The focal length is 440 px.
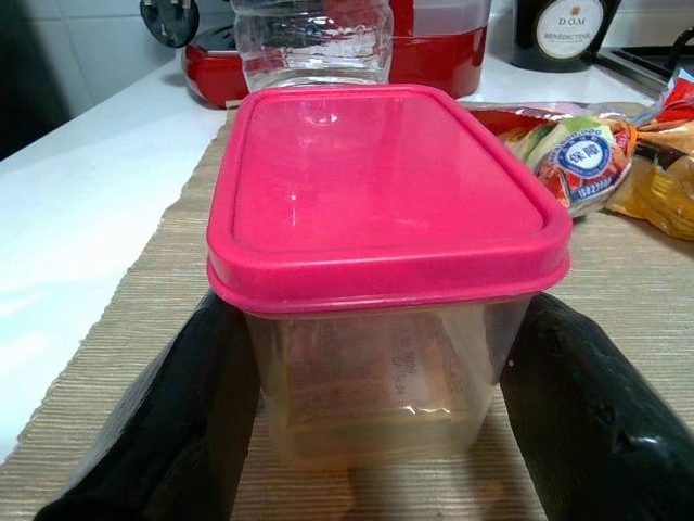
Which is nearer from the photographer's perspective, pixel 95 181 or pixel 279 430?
pixel 279 430

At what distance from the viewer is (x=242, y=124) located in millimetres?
118

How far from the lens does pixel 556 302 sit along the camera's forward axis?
85 millimetres

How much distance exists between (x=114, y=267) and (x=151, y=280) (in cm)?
2.2

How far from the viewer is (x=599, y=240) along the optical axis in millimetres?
191

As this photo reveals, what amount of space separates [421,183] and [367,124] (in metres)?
0.036

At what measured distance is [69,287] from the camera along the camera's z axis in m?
0.174

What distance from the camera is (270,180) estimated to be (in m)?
0.094

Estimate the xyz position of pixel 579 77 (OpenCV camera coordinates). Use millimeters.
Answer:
(221, -170, 418)

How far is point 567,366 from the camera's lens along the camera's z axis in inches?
2.73

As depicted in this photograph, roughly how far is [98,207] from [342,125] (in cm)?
16.7

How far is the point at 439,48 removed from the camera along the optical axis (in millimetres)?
332

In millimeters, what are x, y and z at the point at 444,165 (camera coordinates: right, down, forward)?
(22, -20, 99)

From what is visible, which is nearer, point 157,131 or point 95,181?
point 95,181

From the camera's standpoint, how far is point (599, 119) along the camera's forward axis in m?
0.184

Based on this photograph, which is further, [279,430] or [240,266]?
[279,430]

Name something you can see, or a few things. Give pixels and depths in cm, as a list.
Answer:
- pink lid (380, 195): 8.8 cm

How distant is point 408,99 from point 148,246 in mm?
131
